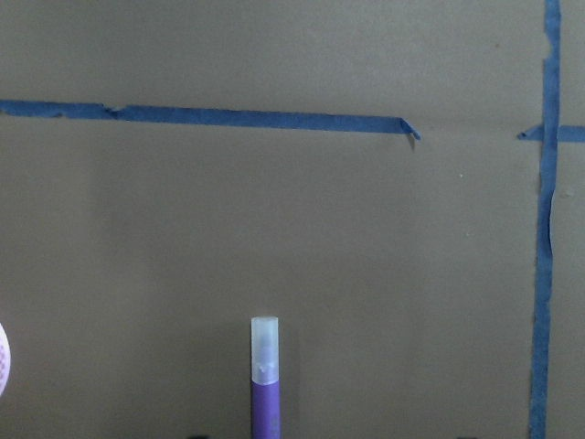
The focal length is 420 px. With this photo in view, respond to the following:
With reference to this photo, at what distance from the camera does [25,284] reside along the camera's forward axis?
254 millimetres

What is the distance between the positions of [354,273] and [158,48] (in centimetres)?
18.2

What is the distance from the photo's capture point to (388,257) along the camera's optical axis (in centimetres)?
25.4

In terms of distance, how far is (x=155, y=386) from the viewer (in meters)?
0.25

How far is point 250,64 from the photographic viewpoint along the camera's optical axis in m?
0.26

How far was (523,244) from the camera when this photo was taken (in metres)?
0.25

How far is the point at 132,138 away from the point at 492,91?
0.22 m

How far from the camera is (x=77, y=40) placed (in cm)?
25.9

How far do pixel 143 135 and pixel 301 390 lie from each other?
0.18 meters

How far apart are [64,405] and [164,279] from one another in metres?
0.10

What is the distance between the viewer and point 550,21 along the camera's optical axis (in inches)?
10.14

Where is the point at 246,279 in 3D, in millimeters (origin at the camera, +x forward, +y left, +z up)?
(254, 28, -37)

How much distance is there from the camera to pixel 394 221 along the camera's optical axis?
25.4 centimetres

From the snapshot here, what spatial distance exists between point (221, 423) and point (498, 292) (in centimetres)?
18.3

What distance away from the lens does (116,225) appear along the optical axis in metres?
0.26

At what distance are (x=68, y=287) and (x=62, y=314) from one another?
0.053ft

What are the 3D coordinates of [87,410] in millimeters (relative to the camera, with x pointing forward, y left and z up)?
(251, 123, -115)

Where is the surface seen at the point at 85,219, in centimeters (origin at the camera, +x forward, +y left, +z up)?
(25.6, 12.6, -0.1)
